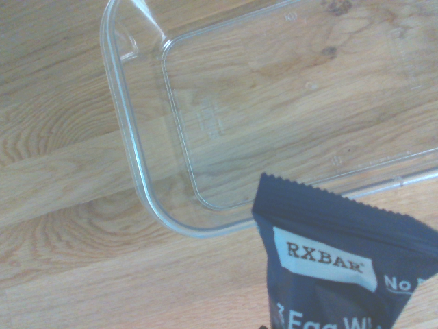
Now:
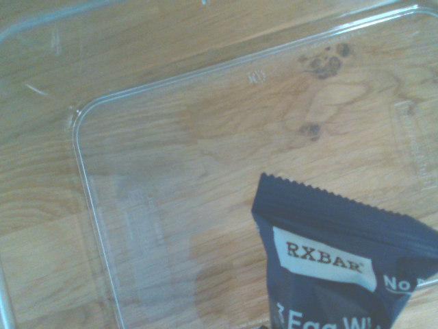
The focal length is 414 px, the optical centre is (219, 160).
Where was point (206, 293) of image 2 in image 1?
[255, 166]
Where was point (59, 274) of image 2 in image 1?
[153, 156]
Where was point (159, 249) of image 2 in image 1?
[221, 138]
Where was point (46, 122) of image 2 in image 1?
[143, 54]
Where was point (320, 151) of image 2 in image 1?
[337, 66]
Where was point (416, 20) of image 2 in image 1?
out of view
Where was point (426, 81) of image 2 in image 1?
[413, 14]
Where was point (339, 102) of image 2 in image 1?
[350, 31]
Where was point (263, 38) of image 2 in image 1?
out of view
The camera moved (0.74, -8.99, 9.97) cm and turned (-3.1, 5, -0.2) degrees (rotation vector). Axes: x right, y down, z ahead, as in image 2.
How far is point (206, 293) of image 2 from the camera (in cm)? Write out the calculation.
In image 1: (255, 166)
Lens distortion: small
Without the rotation = (255, 166) rotated by (3.1, -5, 0.2) degrees = (219, 144)
Parallax in y = 144 - 293 = -149 px
Pixels from centre = 144 - 160 = -16 px
Depth = (focal length · move down - pixels from centre · move ahead) / parallax = (414 · (-8.99) - (-16) · 9.97) / (-149) = (-3721.86 - (-159.52)) / (-149) = -3562.34 / (-149) = 23.9 cm
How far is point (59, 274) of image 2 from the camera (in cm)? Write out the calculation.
In image 1: (153, 156)
Lens distortion: small
Without the rotation = (153, 156) rotated by (3.1, -5, 0.2) degrees = (115, 133)
Parallax in y = 133 - 274 = -141 px
Pixels from centre = 133 - 160 = -27 px
Depth = (focal length · move down - pixels from centre · move ahead) / parallax = (414 · (-8.99) - (-27) · 9.97) / (-141) = (-3721.86 - (-269.19)) / (-141) = -3452.67 / (-141) = 24.5 cm
